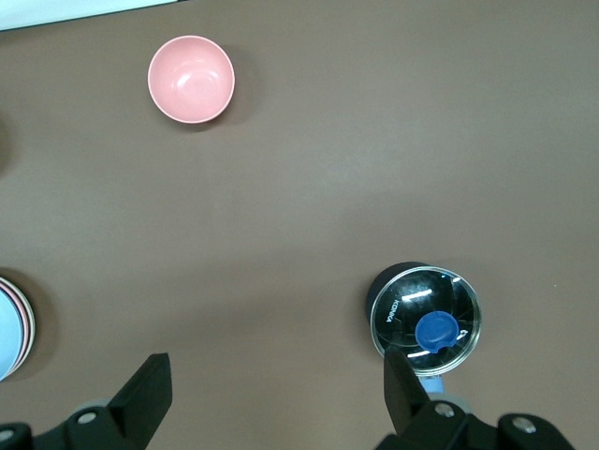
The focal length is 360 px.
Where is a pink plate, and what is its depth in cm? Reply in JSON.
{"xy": [190, 72], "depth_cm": 60.1}
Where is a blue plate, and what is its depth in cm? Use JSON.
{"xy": [11, 325], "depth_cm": 59.8}
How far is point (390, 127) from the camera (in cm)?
61.8
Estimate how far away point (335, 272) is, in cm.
63.3
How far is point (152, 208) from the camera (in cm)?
62.4
